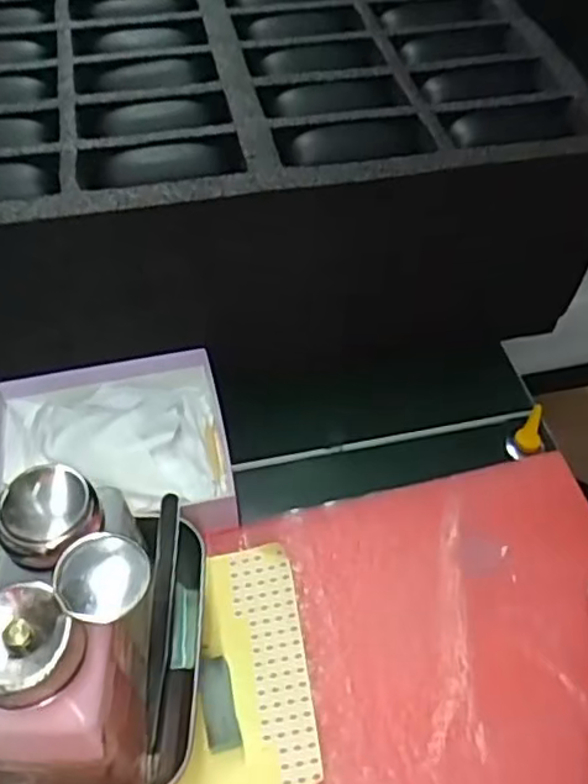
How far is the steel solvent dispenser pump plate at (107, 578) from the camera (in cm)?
26.1
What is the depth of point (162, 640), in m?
0.35
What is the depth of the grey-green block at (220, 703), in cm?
35.2
